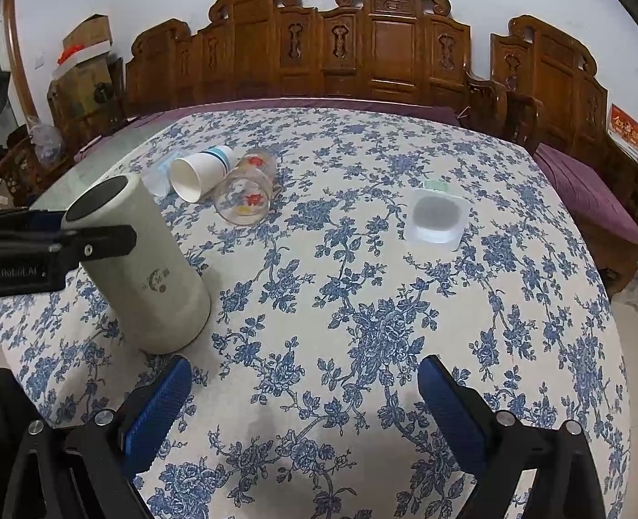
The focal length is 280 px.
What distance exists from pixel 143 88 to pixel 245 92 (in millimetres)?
863

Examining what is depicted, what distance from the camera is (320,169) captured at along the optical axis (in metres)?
0.41

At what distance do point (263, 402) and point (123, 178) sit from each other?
7.55 inches

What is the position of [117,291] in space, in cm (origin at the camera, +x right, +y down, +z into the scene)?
(-13.8, 2.0, 15.5)

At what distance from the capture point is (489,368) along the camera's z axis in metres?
0.19

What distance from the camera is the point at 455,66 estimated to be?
0.92m

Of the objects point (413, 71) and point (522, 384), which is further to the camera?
point (413, 71)

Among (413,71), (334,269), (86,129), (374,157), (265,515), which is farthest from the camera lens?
(86,129)

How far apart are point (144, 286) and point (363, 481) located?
0.655ft

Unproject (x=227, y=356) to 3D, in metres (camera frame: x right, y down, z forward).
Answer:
(-0.073, 0.077, 0.208)

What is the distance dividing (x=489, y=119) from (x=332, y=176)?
588mm

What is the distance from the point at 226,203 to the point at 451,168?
1.184ft

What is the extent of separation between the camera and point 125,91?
1.42m

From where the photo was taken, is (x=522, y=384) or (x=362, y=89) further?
(x=362, y=89)

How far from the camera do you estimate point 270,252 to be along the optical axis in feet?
0.95

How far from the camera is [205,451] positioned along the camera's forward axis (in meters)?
0.15

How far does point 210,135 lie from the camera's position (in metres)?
0.57

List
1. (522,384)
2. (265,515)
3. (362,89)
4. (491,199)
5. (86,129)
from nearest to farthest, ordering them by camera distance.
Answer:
1. (265,515)
2. (522,384)
3. (491,199)
4. (362,89)
5. (86,129)

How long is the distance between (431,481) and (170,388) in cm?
17.4

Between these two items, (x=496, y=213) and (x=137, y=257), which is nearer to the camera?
(x=137, y=257)

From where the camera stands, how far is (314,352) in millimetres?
210

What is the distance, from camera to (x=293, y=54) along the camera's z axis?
1.11 metres

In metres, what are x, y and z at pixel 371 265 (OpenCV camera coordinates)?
(0.051, 0.005, 0.271)
